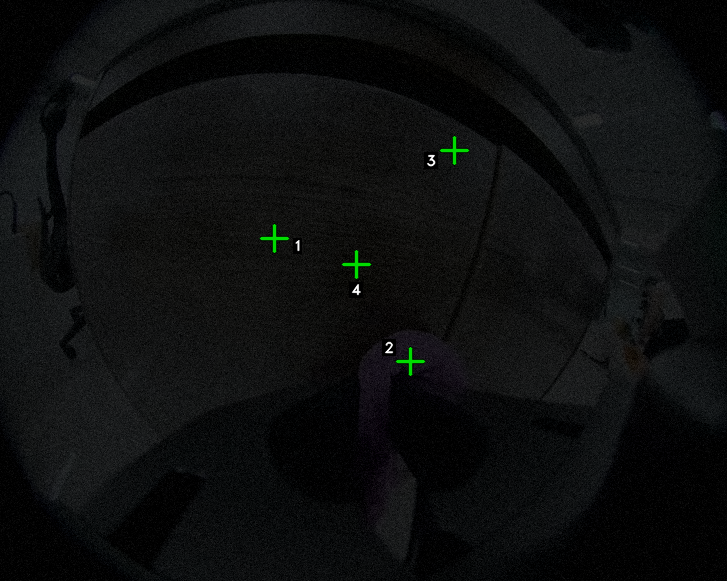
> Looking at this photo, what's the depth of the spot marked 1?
7.5cm.
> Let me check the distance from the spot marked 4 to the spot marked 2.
5.8cm.
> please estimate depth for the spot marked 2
8.6cm.
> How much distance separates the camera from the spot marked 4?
8.7cm.
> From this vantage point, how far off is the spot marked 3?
7.3cm.
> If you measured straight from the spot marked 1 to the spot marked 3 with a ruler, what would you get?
10.7cm.
